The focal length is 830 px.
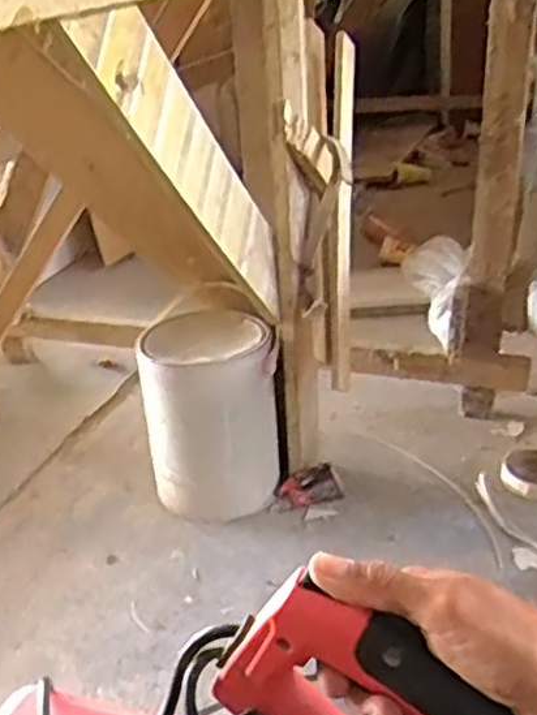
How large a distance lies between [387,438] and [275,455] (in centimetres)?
20.4

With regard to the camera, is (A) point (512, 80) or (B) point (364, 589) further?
(A) point (512, 80)

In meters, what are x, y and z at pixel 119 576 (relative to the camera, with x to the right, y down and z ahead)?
(-0.180, 0.264, 0.979)

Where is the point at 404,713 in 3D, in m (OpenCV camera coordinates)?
(0.064, 0.168, 0.389)

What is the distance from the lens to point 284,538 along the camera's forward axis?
1027mm

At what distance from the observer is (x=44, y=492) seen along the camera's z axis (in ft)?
3.787

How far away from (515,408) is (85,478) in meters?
0.652

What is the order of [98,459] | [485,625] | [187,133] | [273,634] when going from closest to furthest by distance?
[485,625] < [273,634] < [187,133] < [98,459]

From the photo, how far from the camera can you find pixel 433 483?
44.82 inches

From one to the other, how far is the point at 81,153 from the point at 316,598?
2.730ft

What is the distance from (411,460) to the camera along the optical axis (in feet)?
3.877

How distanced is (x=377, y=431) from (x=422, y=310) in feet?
1.406

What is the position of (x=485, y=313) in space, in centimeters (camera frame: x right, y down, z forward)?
(30.3, -6.0, 119.7)

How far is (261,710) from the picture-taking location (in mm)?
422

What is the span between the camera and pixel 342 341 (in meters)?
1.010

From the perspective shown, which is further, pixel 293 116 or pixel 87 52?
pixel 293 116

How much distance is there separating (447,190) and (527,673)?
209.5cm

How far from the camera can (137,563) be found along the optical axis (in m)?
1.001

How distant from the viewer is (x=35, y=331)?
1.443 meters

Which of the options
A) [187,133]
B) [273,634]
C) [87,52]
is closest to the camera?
[273,634]

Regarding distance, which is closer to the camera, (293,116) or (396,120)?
(293,116)

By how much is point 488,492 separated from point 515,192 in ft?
1.359

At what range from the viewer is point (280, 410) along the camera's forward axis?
108.2 centimetres
